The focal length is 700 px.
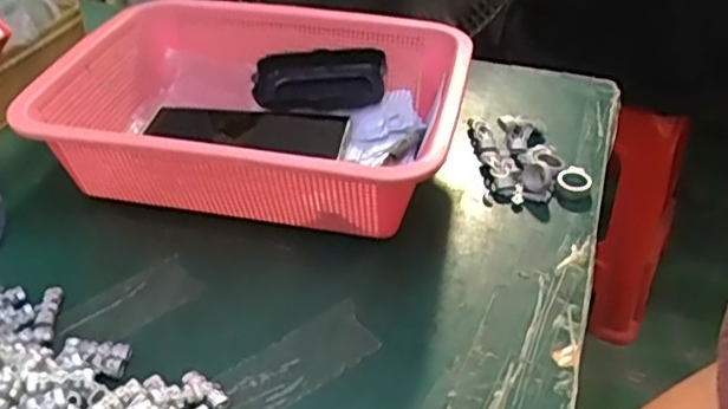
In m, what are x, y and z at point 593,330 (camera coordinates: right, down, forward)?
(0.443, 0.243, 1.343)

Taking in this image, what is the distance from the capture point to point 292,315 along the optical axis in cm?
43.6

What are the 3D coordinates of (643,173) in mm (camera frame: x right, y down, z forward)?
(481, -54, 1200)

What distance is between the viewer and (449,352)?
0.415 metres

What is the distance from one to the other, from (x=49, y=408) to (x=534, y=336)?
0.270m

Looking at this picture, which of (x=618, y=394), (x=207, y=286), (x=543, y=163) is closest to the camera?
(x=207, y=286)

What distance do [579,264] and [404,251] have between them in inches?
4.68

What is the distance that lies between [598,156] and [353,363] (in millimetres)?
290

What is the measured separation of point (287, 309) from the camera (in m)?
0.441

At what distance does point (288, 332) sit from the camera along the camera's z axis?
0.424m

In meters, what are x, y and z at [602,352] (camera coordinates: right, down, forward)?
(0.444, 0.277, 1.300)

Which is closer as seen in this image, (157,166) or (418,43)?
(157,166)

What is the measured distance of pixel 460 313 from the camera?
43.8 cm

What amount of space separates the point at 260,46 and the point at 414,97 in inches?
5.65

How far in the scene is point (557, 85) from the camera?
64.6 centimetres

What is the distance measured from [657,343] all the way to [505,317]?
3.540 feet

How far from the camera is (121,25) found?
1.870 feet

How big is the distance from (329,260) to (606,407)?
0.892 m

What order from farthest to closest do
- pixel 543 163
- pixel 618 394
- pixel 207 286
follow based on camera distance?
pixel 618 394 > pixel 543 163 > pixel 207 286

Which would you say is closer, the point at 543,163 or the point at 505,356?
the point at 505,356

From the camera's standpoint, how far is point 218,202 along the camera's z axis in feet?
1.594

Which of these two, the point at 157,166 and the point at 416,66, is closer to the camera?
the point at 157,166

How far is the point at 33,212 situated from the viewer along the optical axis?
51.0cm
